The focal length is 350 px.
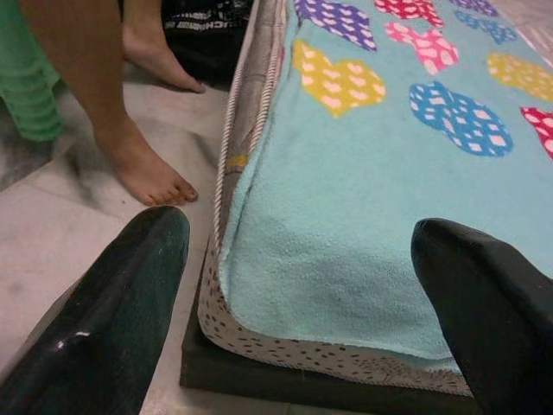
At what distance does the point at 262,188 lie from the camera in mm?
247

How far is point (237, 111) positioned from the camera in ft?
1.232

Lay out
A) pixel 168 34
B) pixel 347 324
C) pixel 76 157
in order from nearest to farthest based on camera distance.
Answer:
pixel 347 324 < pixel 76 157 < pixel 168 34

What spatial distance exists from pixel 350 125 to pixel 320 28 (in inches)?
7.24

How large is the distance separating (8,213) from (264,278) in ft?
2.158

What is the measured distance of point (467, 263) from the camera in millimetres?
74

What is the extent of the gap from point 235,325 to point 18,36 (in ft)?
2.119

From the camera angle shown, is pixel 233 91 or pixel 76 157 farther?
pixel 76 157

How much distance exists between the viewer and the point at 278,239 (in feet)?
0.773

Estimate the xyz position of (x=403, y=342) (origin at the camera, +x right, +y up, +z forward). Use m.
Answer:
(0.094, -0.102, 0.261)

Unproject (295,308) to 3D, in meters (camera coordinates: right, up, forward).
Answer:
(0.012, -0.071, 0.243)

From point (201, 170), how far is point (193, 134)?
0.122 metres

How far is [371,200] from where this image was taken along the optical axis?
0.892 ft

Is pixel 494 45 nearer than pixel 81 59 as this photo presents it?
No

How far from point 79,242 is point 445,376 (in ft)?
2.068

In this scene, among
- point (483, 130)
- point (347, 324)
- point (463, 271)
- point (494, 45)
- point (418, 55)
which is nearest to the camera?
point (463, 271)

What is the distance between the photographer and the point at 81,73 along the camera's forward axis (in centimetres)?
54.7

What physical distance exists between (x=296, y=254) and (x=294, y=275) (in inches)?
0.57

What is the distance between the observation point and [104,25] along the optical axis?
50.7cm

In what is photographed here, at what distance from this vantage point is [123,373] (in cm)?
6.3

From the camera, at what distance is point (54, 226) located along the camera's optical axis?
0.664 m

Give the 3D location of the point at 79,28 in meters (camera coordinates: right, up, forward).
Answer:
(-0.278, 0.248, 0.488)

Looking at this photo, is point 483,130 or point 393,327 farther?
point 483,130
